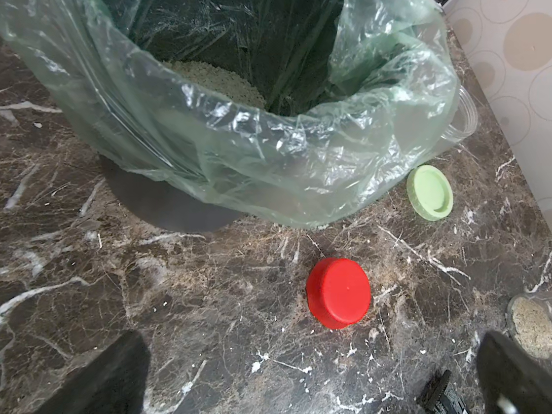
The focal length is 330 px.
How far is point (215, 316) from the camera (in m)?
0.324
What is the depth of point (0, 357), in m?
0.248
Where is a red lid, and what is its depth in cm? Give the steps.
Location: (336, 286)
Opposite edges: (307, 297), (370, 288)
Span in the image = sqrt((370 - 307)^2 + (297 - 288)^2) = 64 px
Physical span: about 7.2 cm
Depth = focal length * physical span / span in the image = 330 * 7.2 / 64 = 37.1 cm
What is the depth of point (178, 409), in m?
0.286
